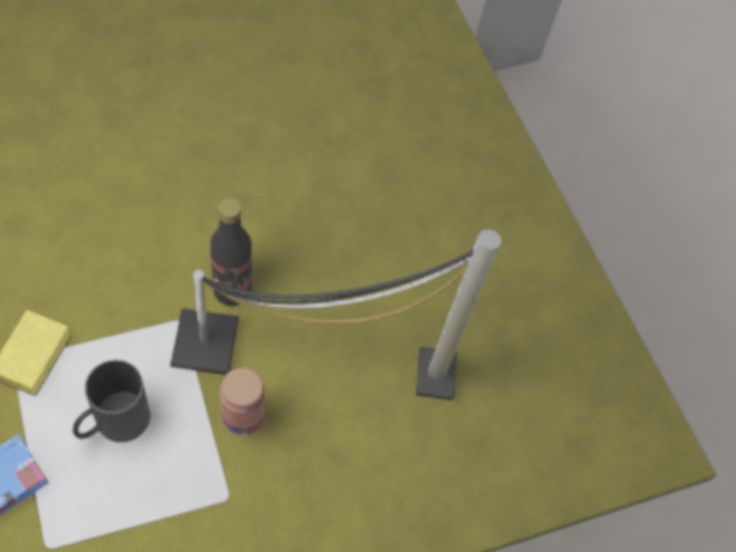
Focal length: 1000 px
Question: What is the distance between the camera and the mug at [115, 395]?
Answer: 4.7 feet

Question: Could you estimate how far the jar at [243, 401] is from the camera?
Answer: 4.4 feet

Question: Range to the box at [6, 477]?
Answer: 4.4 feet

